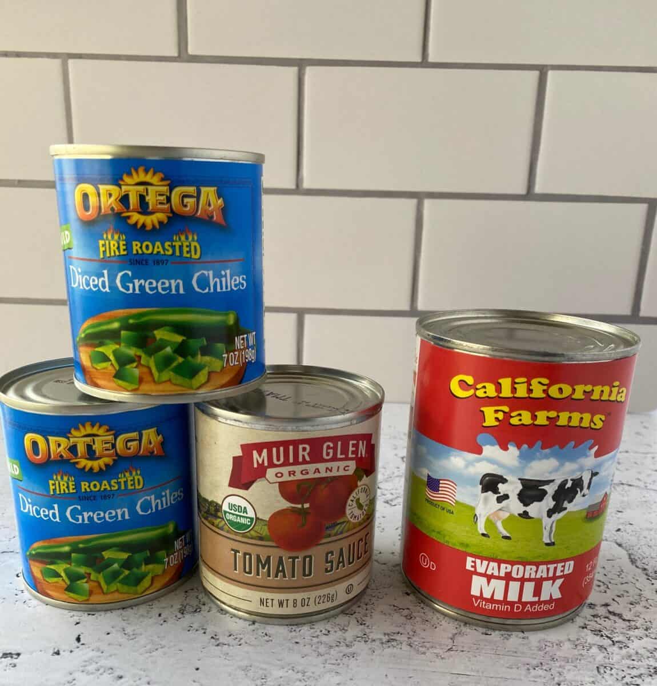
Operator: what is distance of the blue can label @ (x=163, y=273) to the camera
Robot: It's 0.323 meters away.
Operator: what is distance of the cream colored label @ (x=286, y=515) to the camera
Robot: It's 0.336 meters away.
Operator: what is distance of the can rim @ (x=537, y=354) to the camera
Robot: It's 0.321 meters away.
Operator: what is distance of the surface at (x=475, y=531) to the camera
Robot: It's 0.342 meters away.
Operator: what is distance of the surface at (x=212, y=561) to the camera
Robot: It's 0.352 meters away.
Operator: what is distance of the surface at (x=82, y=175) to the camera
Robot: It's 0.322 meters away.
